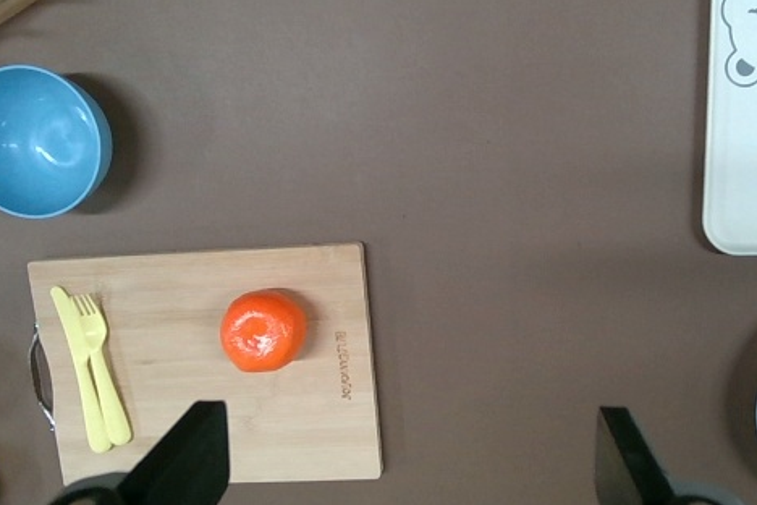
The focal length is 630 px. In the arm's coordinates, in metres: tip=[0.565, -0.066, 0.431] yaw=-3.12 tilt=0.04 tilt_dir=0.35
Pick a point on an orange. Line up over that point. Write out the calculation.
Orange: at (262, 322)
Going straight down, the gripper lands at: (461, 222)
Gap right in the picture ≈ -0.174 m
Gap up in the picture ≈ -0.077 m
Picture right, in the arm's axes = (cos(yaw), sin(yaw)) = (cos(-3.12), sin(-3.12)) = (-1.000, -0.022)
Picture up, in the arm's axes = (-sin(yaw), cos(yaw)) = (0.022, -1.000)
Move = gap right * picture right + gap up * picture up = -0.174 * (-1.000, -0.022) + (-0.077) * (0.022, -1.000) = (0.172, 0.081) m
Goal = tip + move = (0.565, -0.066) + (0.172, 0.081) = (0.737, 0.015) m
Distance to move = sqrt(0.172^2 + 0.081^2) = 0.190 m
Already lined up (within 0.02 m)? 0.190 >= 0.02, so no
